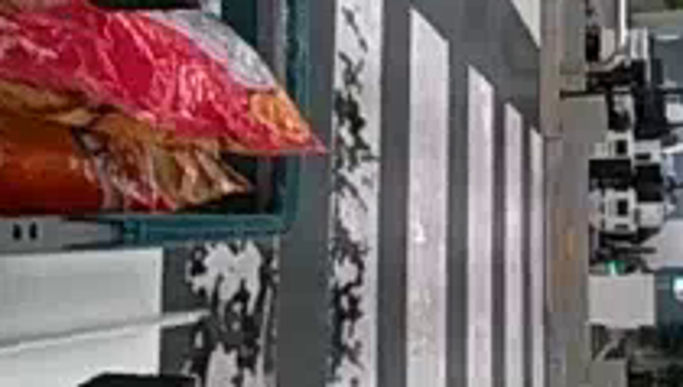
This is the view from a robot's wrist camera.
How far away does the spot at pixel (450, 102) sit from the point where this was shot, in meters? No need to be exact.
3.66 meters
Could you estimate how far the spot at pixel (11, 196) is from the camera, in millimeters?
241 millimeters
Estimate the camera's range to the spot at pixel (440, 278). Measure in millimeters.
3440 millimeters
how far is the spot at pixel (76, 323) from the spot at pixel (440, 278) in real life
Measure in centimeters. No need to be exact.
309 centimeters
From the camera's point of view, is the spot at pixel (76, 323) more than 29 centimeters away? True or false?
True
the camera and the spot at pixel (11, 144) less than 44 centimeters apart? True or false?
True
